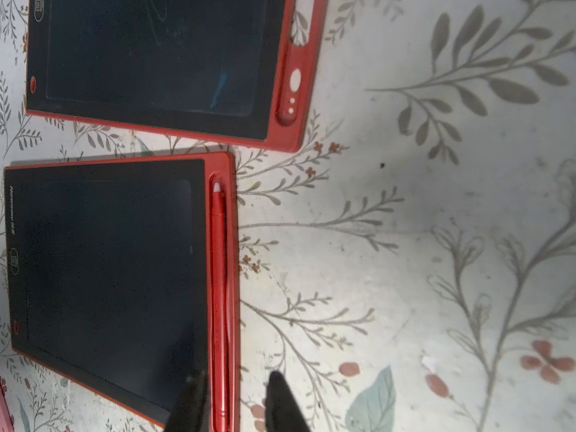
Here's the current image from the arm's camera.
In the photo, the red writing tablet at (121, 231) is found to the left of the gripper.
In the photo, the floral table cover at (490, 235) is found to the right of the gripper.
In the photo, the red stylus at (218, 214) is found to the left of the gripper.
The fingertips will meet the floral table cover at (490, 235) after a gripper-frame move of 8.1 cm to the right, 2.8 cm up and 3.2 cm forward.
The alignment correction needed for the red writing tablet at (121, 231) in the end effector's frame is 7.3 cm to the left and 2.2 cm down.
